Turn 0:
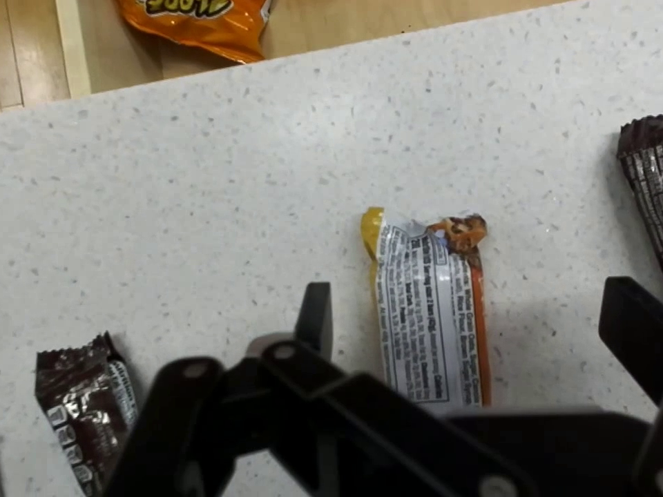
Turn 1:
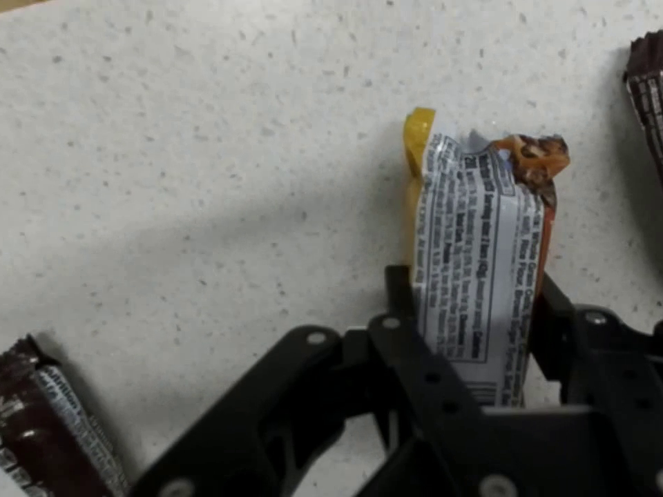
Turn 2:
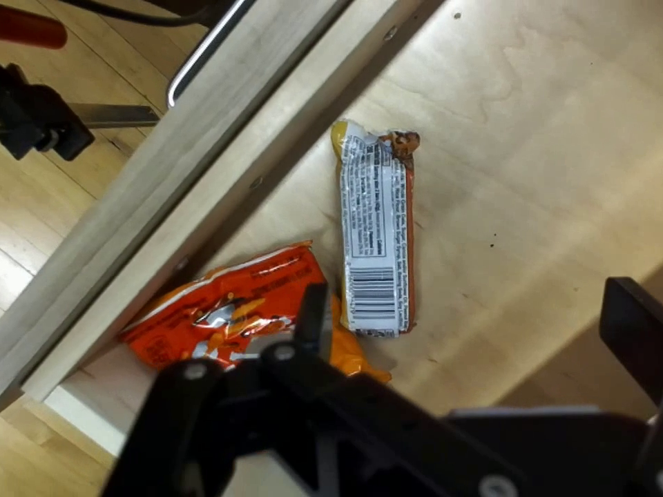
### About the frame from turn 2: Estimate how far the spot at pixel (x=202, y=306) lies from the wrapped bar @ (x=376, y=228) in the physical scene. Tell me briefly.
roughly 10.6 cm

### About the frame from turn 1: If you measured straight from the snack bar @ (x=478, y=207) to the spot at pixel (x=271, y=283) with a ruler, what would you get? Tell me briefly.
Estimated: 8.5 cm.

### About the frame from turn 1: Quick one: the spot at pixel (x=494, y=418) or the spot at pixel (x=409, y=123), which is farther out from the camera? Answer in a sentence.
The spot at pixel (x=409, y=123) is further away.

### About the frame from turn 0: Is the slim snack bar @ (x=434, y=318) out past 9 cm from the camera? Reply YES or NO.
YES.

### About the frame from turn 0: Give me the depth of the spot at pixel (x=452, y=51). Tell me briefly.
Depth: 20.2 cm.

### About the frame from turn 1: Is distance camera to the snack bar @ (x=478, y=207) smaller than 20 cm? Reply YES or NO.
YES.

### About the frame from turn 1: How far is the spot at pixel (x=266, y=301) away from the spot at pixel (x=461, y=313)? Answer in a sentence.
They're about 7.7 cm apart.

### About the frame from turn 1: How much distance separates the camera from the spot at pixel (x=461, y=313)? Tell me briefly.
14.4 cm or so.

